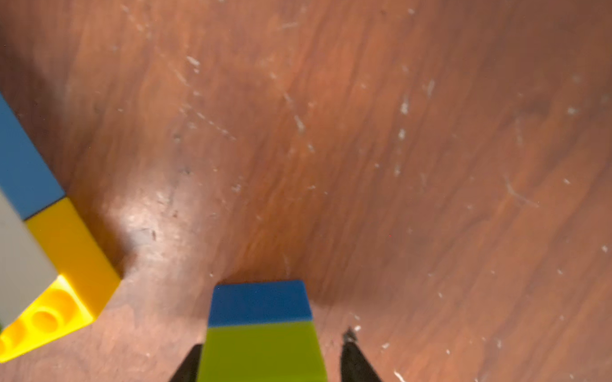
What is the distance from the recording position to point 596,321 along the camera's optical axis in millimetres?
134

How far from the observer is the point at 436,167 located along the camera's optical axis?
0.337 feet

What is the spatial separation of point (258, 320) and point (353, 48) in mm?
78

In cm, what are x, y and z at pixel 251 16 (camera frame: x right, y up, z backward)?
(-1.5, 4.4, -8.1)

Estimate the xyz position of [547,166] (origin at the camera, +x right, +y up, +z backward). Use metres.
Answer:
(0.081, 0.008, -0.109)

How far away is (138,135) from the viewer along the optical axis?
84mm

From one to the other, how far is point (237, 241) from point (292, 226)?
19 millimetres

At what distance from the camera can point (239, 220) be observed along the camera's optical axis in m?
0.097

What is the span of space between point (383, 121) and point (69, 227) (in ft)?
0.323

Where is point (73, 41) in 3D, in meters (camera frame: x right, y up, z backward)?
(-0.062, 0.037, -0.075)

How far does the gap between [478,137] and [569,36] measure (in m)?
0.036

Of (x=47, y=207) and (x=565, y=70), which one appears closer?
(x=47, y=207)

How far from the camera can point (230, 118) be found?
0.087m

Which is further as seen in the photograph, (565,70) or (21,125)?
(565,70)

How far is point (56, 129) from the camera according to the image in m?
0.080

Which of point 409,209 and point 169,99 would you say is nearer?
point 169,99

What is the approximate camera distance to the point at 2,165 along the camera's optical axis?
6.9 cm

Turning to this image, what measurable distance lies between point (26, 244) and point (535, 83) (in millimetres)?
149

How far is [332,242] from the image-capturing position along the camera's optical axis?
0.104m

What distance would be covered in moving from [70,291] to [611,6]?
172mm

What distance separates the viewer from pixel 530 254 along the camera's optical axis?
0.119m
